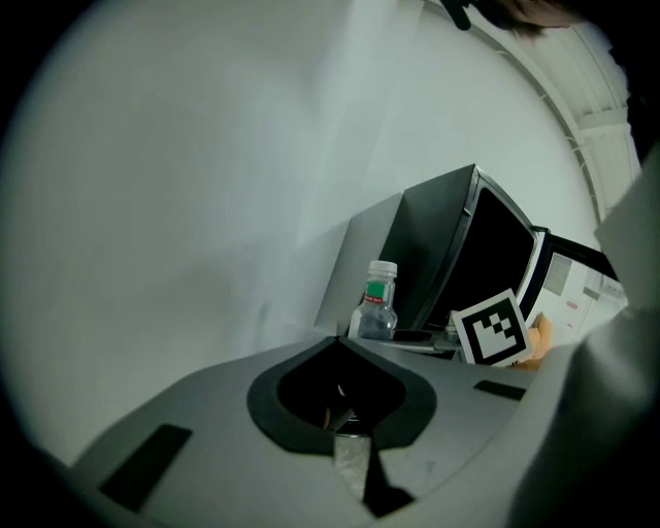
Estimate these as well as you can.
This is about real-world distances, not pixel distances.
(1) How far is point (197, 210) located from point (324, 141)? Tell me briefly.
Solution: Somewhere around 45.7 cm.
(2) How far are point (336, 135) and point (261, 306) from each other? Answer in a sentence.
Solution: I get 59.5 cm.
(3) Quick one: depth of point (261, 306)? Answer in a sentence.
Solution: I'd estimate 36.9 cm.
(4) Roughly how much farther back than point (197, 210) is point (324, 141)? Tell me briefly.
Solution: By about 30.4 cm.
